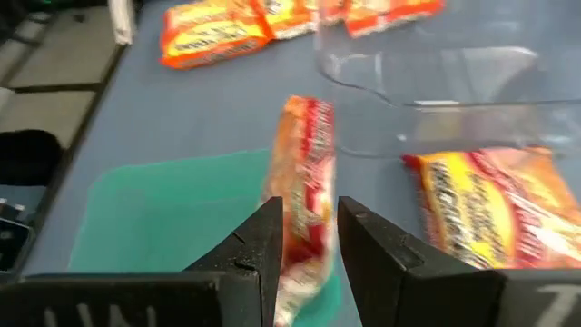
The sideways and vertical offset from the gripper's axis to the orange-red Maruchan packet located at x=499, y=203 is 15 centimeters right and 5 centimeters down.
